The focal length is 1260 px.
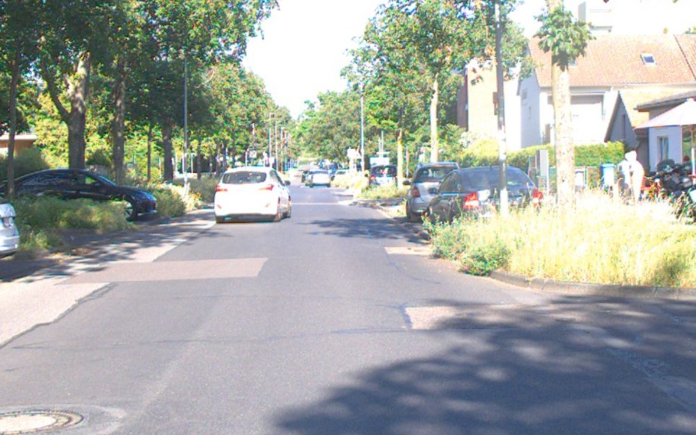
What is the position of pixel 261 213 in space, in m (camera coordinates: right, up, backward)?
(-2.37, 0.11, -34.54)

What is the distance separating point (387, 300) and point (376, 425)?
6.72 metres

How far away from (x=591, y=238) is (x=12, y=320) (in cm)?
736

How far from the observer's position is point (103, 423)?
24.5ft

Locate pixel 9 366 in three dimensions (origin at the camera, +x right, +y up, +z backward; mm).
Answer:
(-2610, -1096, -9755)

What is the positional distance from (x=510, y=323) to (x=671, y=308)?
2047 mm

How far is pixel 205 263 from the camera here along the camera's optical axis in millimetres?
19612

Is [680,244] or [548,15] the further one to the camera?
[548,15]

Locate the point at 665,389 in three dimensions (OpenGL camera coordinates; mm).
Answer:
(2073, -1068, -8276)

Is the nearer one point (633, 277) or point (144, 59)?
point (633, 277)

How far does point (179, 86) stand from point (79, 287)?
1617 inches

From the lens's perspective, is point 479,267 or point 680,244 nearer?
point 680,244

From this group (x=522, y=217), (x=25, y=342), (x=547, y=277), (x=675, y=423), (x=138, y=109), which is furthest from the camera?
(x=138, y=109)

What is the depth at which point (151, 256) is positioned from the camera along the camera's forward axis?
2210 cm

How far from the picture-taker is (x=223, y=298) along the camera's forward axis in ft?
47.9

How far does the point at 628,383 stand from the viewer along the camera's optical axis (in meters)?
8.59

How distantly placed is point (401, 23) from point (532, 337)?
1158 inches

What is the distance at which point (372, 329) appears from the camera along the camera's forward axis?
11.4m

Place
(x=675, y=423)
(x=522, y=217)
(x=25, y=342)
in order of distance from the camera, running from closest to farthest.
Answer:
(x=675, y=423)
(x=25, y=342)
(x=522, y=217)

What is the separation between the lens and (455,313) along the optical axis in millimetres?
12619

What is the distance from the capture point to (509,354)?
9857 millimetres

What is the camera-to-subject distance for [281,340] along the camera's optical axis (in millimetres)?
10800

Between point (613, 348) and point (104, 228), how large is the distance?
22.3 metres
